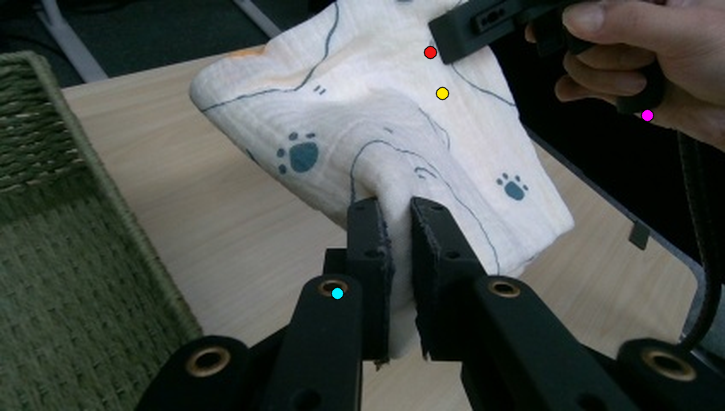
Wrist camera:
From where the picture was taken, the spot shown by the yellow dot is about 18.7 cm away.
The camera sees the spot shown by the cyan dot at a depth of 6.8 cm.
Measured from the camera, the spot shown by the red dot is 18.7 cm away.
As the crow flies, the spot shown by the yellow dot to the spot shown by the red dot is 2.2 cm.
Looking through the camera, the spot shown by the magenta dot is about 22.6 cm away.
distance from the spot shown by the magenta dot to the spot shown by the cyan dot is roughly 24.9 cm
